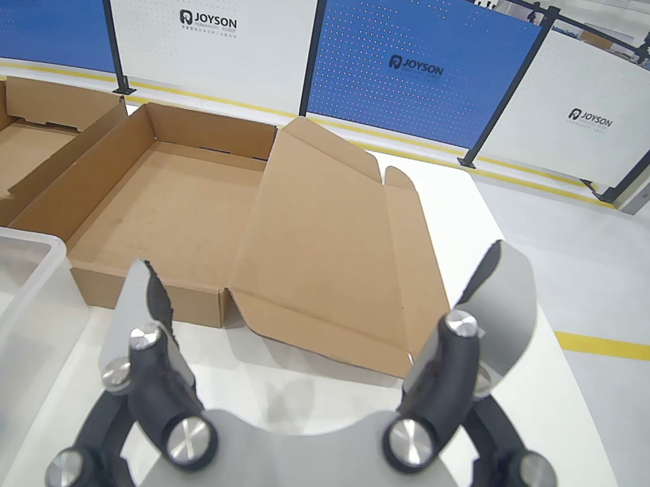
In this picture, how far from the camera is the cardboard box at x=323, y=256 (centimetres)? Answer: 33.4
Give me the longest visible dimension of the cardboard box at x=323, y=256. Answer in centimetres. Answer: 48.1
